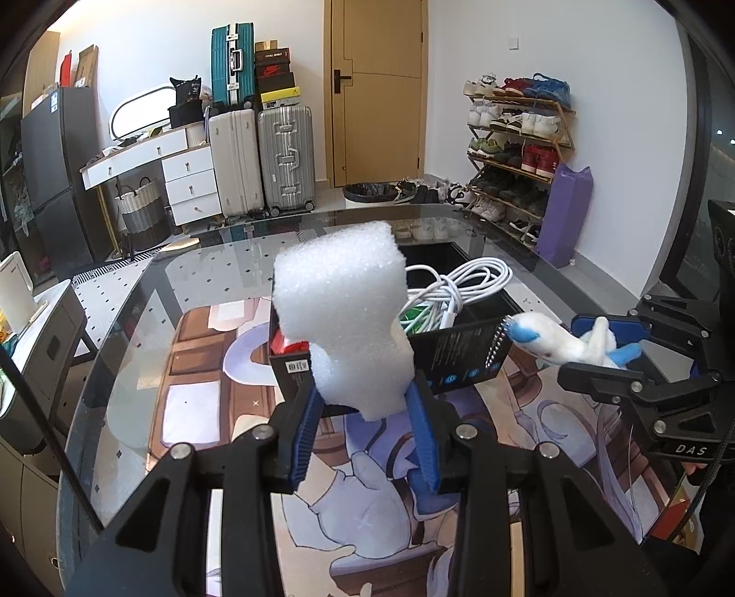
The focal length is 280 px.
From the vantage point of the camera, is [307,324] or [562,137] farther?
[562,137]

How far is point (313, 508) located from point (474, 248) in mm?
465

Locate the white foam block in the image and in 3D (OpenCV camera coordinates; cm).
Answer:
(345, 316), at (-0.6, 0.3, 7.7)

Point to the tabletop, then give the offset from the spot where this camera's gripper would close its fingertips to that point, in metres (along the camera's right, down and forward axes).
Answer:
(137, 321), offset (-0.303, -0.013, 0.153)

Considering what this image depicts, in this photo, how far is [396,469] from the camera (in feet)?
0.55

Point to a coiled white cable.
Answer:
(464,285)

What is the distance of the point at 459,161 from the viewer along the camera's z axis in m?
2.01

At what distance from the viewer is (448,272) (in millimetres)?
279

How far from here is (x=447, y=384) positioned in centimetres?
21.1

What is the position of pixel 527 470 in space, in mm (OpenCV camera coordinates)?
(47, 48, 62)

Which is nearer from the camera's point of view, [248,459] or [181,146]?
[248,459]

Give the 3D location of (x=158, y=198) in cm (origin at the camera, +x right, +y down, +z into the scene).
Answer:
(-143.4, -73.5, 145.4)

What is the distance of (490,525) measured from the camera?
43mm

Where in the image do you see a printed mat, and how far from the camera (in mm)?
[377,481], 160 mm

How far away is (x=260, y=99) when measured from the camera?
135.3 cm

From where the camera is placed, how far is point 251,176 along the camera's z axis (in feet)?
5.12

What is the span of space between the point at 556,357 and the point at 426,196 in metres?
1.89

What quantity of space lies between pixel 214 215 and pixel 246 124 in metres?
0.64

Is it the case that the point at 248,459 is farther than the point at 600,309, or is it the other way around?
the point at 600,309

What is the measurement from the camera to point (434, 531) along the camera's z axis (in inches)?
5.10

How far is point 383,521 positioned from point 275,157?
1848 millimetres
